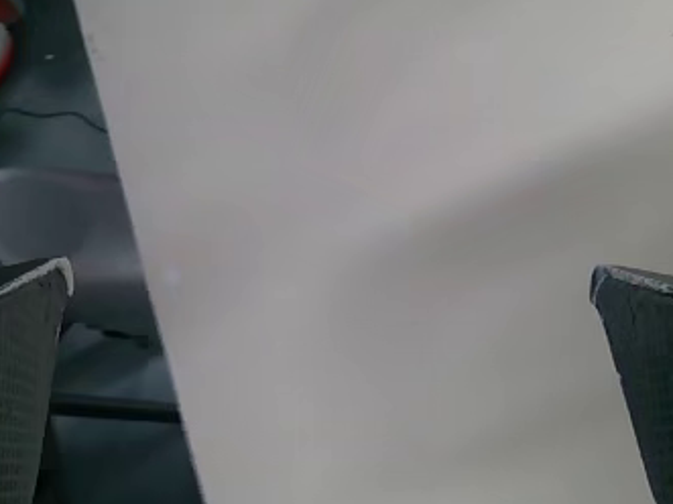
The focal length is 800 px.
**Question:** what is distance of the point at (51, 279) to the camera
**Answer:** 3.8 inches.

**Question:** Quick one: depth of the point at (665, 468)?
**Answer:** 3.5 inches.

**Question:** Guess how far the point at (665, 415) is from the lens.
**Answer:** 3.5 inches.

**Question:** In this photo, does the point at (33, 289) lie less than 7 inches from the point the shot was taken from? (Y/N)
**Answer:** Y.

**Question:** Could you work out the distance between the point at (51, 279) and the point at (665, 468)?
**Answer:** 3.0 inches.

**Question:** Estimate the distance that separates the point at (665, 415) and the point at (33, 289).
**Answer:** 2.9 inches.

